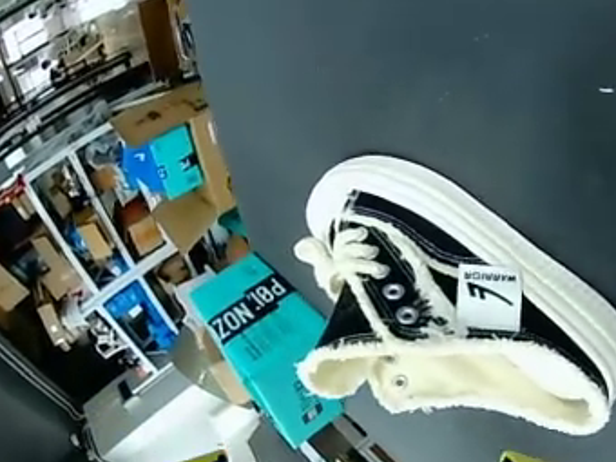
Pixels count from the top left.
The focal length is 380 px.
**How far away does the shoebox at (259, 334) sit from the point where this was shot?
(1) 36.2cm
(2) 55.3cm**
(2) 55.3cm

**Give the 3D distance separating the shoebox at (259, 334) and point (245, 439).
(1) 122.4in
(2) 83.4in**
(1) 122.4in

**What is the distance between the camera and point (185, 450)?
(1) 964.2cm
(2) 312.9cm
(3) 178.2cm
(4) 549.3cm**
(2) 312.9cm

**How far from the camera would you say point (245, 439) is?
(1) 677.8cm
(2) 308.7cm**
(2) 308.7cm

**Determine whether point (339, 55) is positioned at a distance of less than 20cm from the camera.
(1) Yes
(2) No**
(2) No

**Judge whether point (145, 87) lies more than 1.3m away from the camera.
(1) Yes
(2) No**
(1) Yes

